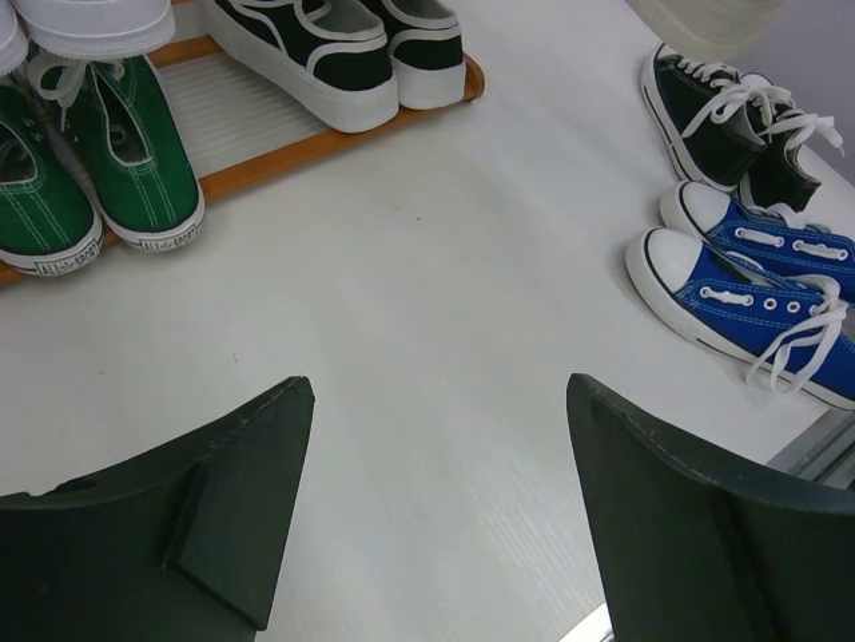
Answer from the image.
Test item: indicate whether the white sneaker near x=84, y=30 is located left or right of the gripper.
left
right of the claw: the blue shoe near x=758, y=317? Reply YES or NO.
YES
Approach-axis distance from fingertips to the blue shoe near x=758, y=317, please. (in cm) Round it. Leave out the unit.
21
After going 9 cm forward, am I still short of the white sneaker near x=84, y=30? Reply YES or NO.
YES
